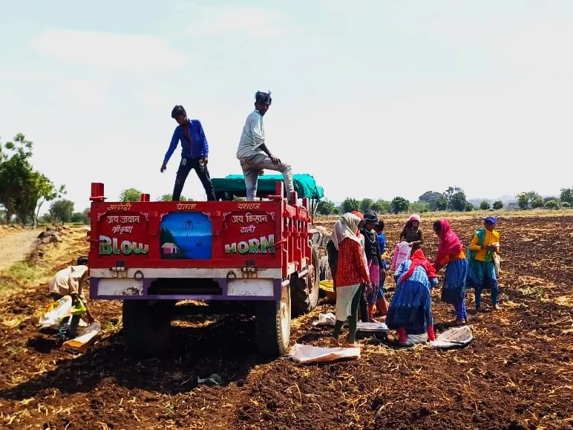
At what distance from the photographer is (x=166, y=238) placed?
21.7 ft

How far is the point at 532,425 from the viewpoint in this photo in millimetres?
4755

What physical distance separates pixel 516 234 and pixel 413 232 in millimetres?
20235

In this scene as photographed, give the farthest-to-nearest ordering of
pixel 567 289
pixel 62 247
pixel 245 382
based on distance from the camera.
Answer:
pixel 62 247 → pixel 567 289 → pixel 245 382

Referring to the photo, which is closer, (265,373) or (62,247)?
(265,373)

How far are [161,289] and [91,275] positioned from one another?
2.52 feet

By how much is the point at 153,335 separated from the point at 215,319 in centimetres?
247

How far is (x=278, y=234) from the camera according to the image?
21.1 ft

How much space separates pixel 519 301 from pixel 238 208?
6.83 m

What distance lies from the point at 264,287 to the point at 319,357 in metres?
1.11

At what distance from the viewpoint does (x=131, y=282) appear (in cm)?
662

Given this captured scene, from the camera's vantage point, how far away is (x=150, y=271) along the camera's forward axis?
258 inches

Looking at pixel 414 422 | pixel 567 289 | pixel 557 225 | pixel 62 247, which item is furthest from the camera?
pixel 557 225

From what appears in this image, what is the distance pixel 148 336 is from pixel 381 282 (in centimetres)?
407

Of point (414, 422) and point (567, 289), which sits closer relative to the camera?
point (414, 422)

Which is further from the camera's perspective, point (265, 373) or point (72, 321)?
point (72, 321)

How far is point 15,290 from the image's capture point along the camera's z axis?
1391cm

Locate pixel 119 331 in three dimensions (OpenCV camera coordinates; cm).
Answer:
(-246, 172, 900)

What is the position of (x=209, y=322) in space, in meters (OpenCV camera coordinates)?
(-1.20, 1.69, 9.56)

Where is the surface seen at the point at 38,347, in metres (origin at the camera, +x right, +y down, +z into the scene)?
(-3.32, 1.78, 8.17)

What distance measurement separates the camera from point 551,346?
25.0 feet

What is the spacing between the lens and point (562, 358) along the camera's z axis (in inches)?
273

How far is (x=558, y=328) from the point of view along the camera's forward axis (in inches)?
345
